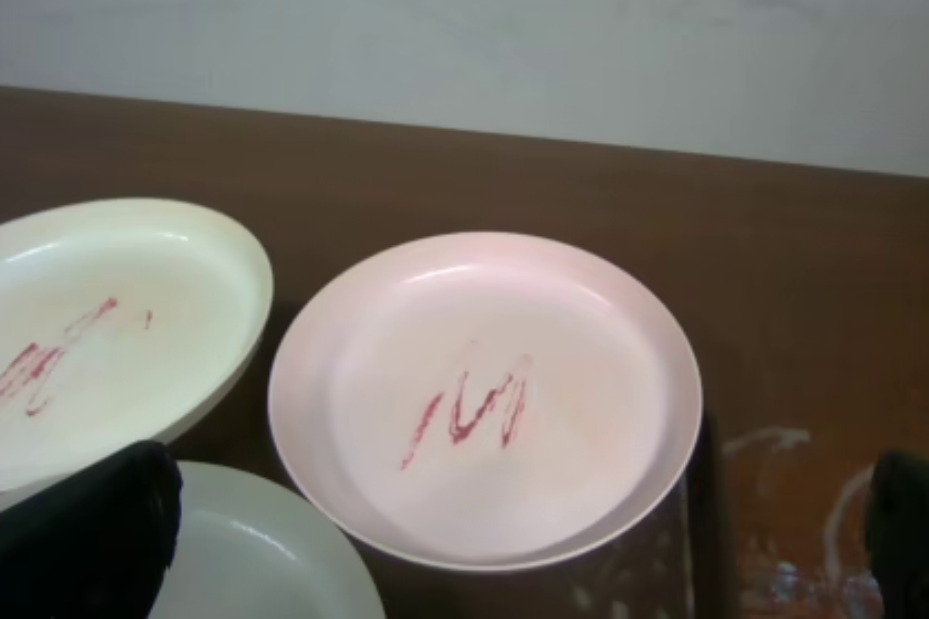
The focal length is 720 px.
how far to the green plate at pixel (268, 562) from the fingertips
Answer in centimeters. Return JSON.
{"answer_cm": 21.1}
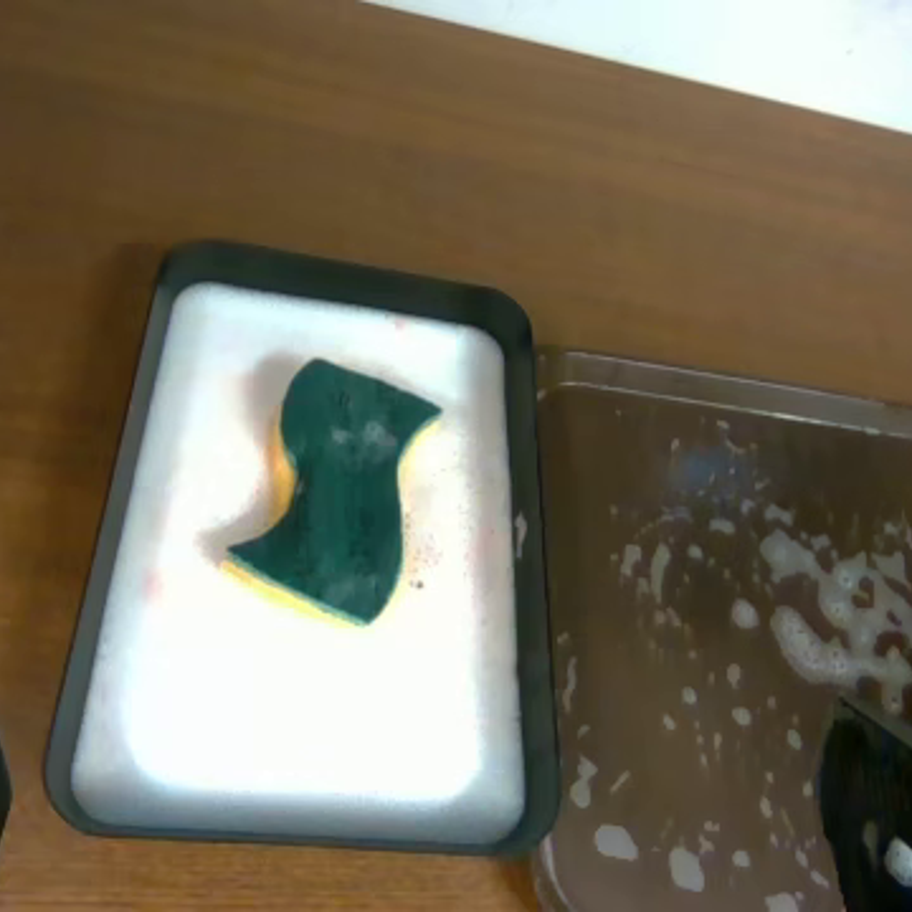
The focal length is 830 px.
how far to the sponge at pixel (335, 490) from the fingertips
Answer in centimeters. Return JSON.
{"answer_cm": 26.7}
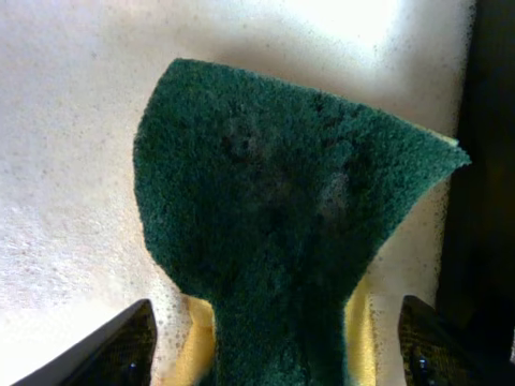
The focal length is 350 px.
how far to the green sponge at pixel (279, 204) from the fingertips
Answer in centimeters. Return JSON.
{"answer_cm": 3.6}
